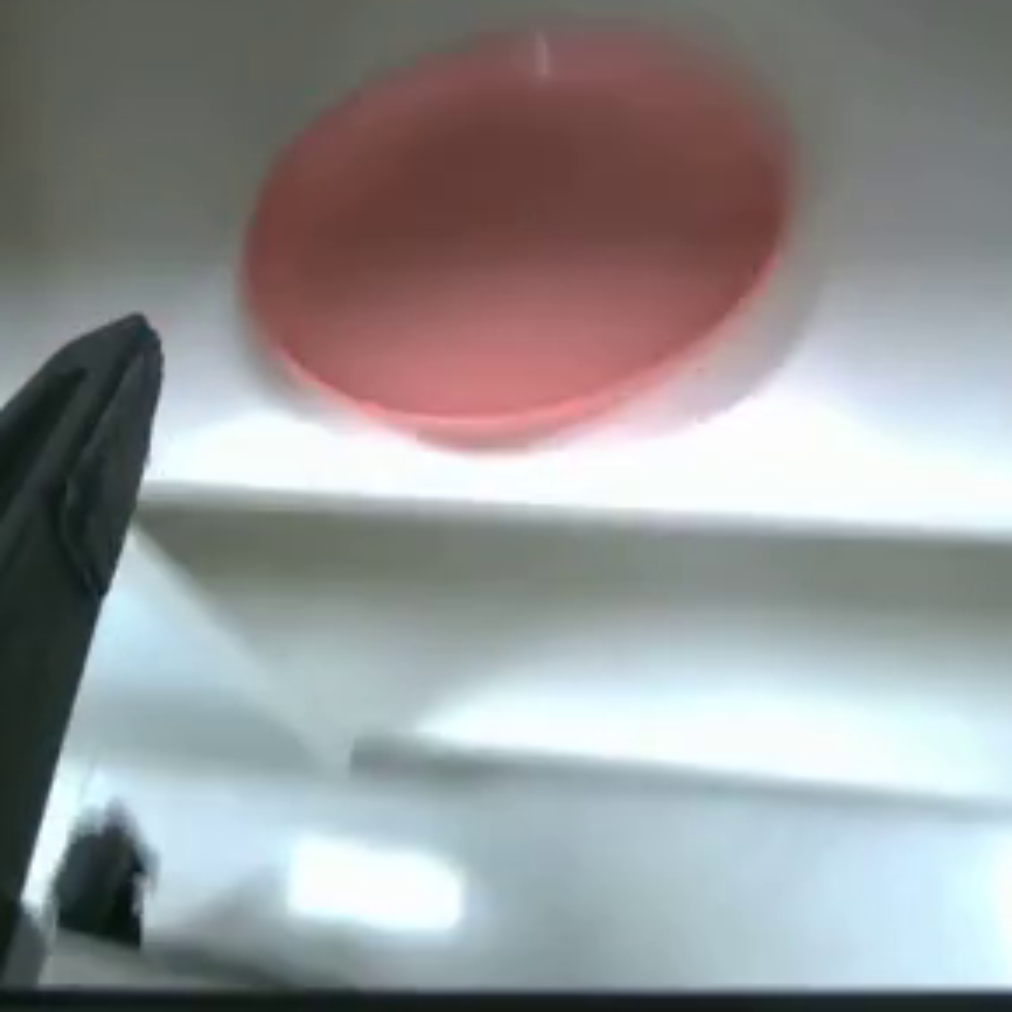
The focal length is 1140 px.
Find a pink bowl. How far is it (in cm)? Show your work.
Location: (516, 225)
Edges: (279, 351), (767, 107)
Apparent span = √((767 − 279)² + (351 − 107)²) = 546 px
Physical span ≈ 16.4 cm
Depth = focal length × physical span / apparent span = 1140 × 16.4 / 546 = 34.2 cm
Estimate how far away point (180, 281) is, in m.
0.380
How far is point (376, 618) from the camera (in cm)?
61.0
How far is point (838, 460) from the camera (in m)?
0.311
